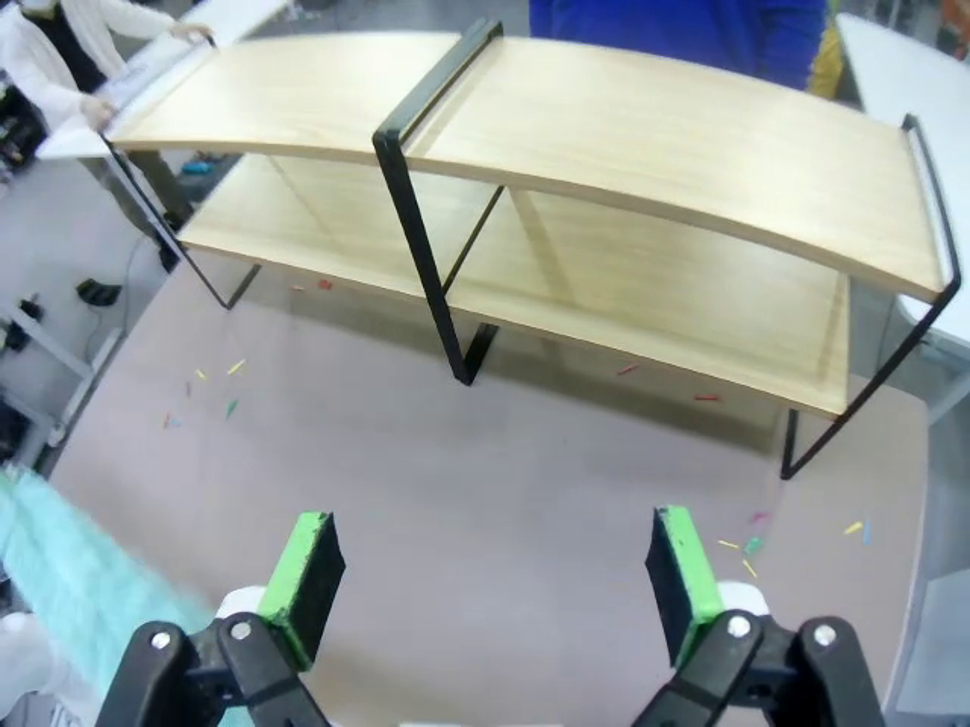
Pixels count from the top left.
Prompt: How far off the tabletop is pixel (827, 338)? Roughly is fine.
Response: Its height is 16 cm.

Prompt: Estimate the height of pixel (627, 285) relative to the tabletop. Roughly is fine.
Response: Its height is 16 cm.

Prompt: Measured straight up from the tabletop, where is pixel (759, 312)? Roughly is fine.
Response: Its height is 16 cm.

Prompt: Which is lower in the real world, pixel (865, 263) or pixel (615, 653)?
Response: Pixel (615, 653) is lower.

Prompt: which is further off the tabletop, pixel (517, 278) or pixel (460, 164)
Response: It's pixel (460, 164).

